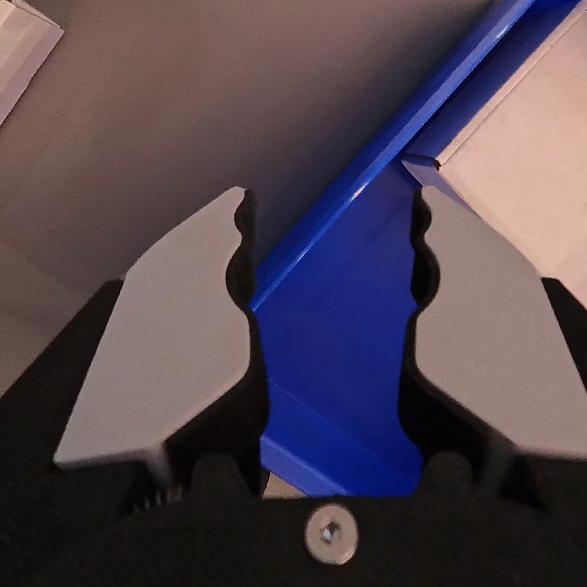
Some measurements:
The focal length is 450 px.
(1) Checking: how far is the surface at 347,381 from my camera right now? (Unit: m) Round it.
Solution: About 0.30 metres.
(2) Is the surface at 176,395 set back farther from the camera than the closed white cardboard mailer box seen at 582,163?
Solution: No.
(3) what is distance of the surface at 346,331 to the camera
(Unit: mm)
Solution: 291 millimetres from the camera.
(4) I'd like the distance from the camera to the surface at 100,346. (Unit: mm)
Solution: 85 millimetres from the camera.
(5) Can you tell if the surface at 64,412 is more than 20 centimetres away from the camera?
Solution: No.
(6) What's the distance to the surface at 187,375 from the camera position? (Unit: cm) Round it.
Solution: Its depth is about 8 centimetres.
